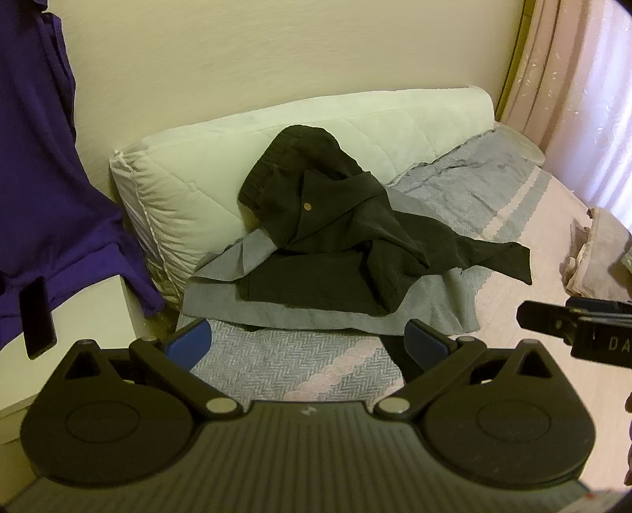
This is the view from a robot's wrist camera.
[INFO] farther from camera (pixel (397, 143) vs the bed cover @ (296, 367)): Pixel (397, 143)
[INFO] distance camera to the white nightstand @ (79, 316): 36.0 centimeters
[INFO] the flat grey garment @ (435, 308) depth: 56.3 centimeters
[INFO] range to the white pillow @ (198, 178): 49.5 centimeters
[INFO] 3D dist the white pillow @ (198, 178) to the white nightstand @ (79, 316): 32.3 centimeters
